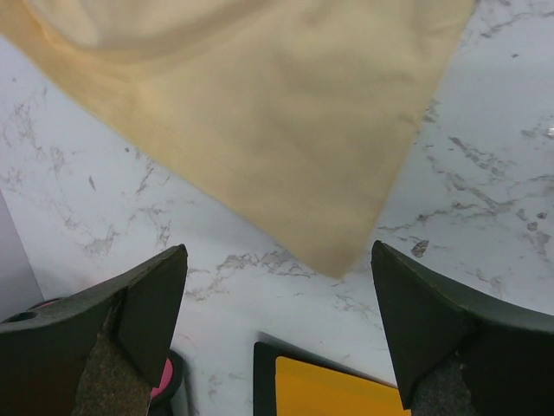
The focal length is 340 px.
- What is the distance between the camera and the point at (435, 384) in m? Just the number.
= 0.088
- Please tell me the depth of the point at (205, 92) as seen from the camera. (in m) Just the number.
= 0.186
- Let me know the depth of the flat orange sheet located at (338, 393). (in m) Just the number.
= 0.217
